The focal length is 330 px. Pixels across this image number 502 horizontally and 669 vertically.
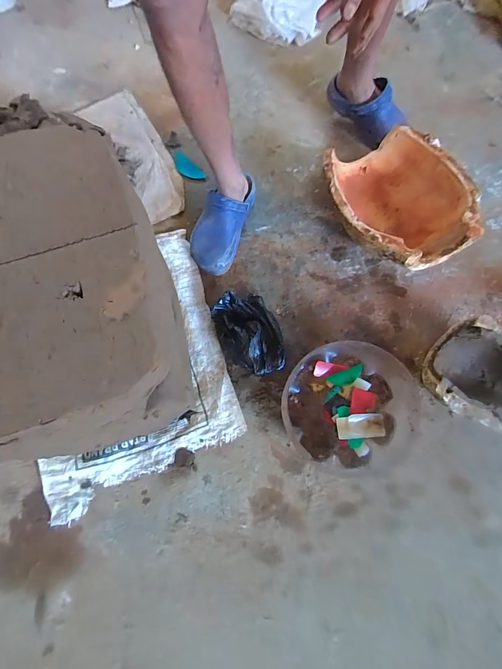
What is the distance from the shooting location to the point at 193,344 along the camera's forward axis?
74.3 cm

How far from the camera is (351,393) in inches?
27.03

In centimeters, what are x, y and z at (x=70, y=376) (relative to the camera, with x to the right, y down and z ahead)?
(-20.4, 4.7, 37.0)

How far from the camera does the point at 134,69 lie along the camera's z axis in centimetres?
97.6

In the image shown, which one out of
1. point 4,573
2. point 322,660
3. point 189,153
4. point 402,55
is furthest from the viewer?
point 402,55

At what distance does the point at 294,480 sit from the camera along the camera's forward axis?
66.4 cm

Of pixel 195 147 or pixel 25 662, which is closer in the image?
pixel 25 662

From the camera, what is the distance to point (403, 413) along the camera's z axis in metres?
0.65

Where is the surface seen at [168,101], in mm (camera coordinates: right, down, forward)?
(-236, -665, 934)

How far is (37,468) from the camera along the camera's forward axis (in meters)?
0.68

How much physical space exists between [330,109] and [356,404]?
0.79m

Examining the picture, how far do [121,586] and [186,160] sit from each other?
38.75 inches

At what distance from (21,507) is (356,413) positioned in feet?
2.32

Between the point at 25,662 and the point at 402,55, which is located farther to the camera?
the point at 402,55

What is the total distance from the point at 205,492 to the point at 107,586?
24.5 centimetres

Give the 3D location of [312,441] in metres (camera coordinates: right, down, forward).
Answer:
(0.124, 0.217, 0.662)

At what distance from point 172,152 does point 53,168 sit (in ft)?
1.72

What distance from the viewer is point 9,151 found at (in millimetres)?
454

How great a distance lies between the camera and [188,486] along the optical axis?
0.67 m

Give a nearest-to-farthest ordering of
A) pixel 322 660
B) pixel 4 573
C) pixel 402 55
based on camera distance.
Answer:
1. pixel 322 660
2. pixel 4 573
3. pixel 402 55

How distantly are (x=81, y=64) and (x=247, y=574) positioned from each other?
1.42 meters

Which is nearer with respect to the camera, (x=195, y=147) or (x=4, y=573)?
(x=4, y=573)

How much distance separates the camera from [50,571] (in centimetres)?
63.7
